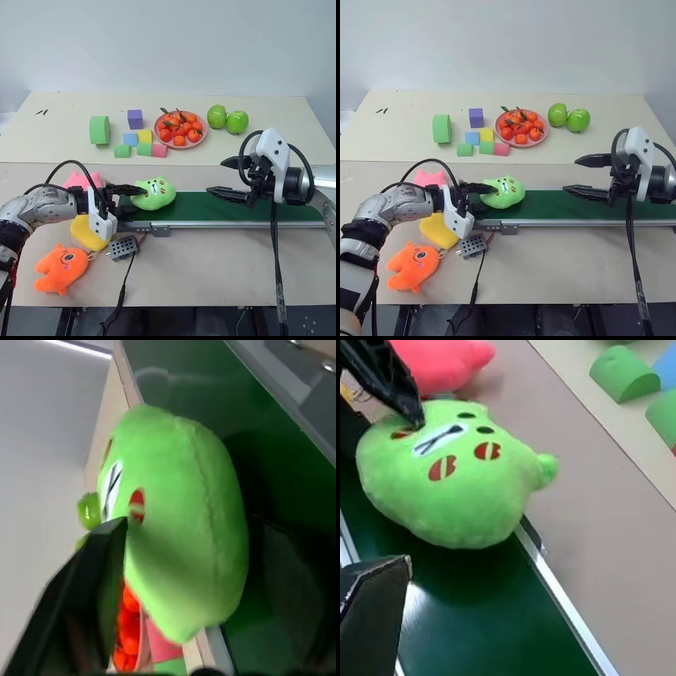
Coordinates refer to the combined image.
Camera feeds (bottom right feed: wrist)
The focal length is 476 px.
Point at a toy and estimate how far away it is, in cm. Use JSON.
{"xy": [460, 477], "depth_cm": 23.4}
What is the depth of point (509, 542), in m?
0.27
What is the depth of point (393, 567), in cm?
9.2
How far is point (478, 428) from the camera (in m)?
0.25
